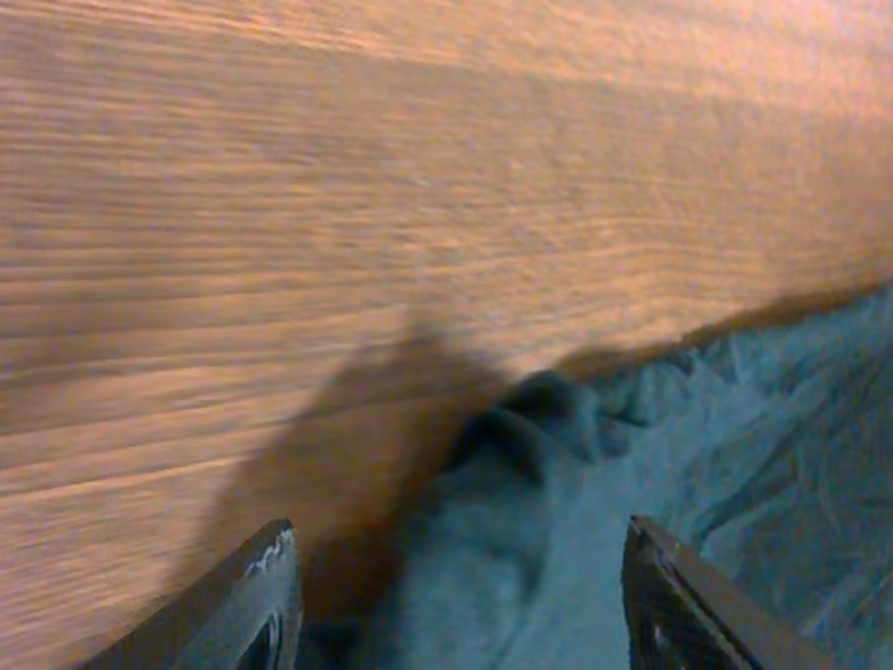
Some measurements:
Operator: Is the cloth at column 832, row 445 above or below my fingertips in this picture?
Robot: Above.
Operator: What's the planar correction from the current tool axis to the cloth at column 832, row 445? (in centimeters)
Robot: 15.9 centimeters right / 8.4 centimeters down.
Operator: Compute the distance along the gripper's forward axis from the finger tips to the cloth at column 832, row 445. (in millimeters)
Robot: 141 millimeters.
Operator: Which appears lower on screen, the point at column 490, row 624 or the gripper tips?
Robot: The point at column 490, row 624.
